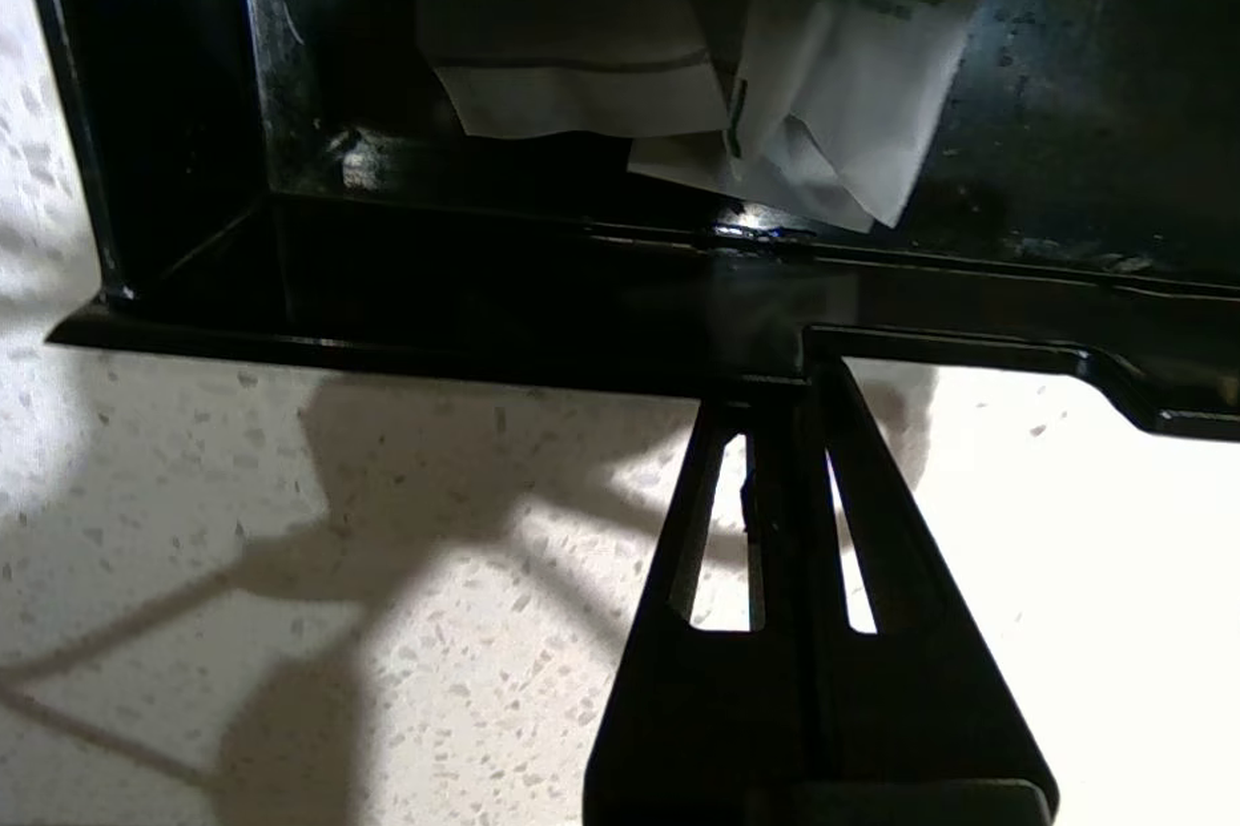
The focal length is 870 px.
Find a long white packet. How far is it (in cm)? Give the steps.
Pixel: (560, 41)
Endpoints: (417, 27), (697, 27)
Span in the image = 697 - 417 = 280 px
True span ≈ 4.2 cm
Depth = focal length × true span / span in the image = 870 × 4.2 / 280 = 13.1 cm
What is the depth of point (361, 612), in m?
0.196
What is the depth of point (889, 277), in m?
0.147
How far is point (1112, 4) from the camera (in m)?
0.133
